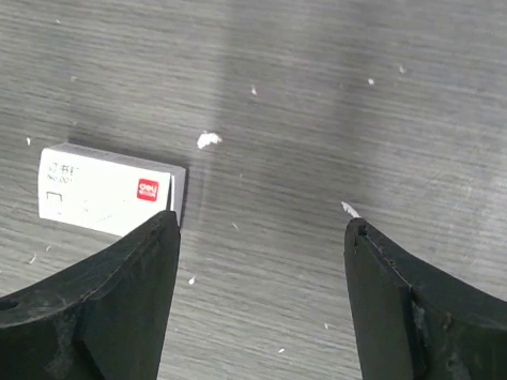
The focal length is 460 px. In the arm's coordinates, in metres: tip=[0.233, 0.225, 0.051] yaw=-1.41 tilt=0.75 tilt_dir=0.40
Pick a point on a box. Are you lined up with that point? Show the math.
Box: pixel (110, 188)
Where the gripper would land, going straight down: (282, 201)
Gap right in the image ≈ -0.065 m
Gap up in the image ≈ 0.005 m
Image right, in the arm's axes = (cos(yaw), sin(yaw)) = (cos(-1.41), sin(-1.41)) = (0.160, -0.987)
Image up, in the arm's axes = (-sin(yaw), cos(yaw)) = (0.987, 0.160)
Move = gap right × image right + gap up × image up = -0.065 × (0.160, -0.987) + 0.005 × (0.987, 0.160) = (-0.005, 0.065) m
New position = tip + move = (0.233, 0.225) + (-0.005, 0.065) = (0.228, 0.290) m
Length of the move = √((-0.005)² + 0.065²) = 0.065 m
Lined up (within 0.02 m)? 0.065 ≥ 0.02, so no
